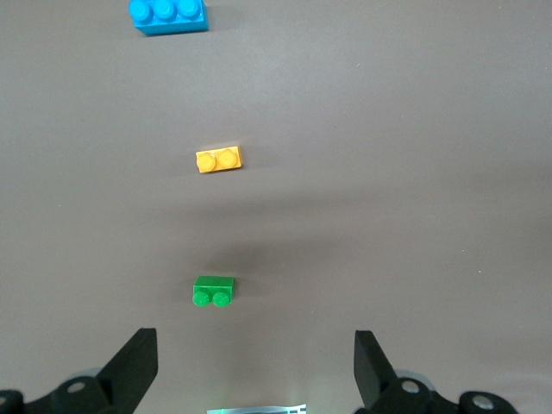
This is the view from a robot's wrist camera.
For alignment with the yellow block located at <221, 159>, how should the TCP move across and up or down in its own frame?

It's 0.074 m to the left and 0.109 m up in the gripper's frame.

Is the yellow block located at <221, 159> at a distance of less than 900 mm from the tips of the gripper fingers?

yes

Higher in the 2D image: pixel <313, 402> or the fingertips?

In the 2D image, the fingertips appear higher than pixel <313, 402>.

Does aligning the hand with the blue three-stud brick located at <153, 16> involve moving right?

no

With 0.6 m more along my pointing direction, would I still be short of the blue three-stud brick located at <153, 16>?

no

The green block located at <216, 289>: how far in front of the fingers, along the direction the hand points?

Something like 0.365 m.

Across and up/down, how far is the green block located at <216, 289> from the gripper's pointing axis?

Aligning the claw with the green block located at <216, 289> in the end effector's frame takes 0.091 m to the left and 0.096 m down.

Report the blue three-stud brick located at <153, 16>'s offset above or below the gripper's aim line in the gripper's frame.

Shift 0.294 m up.

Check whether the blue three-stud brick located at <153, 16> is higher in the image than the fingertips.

Yes.

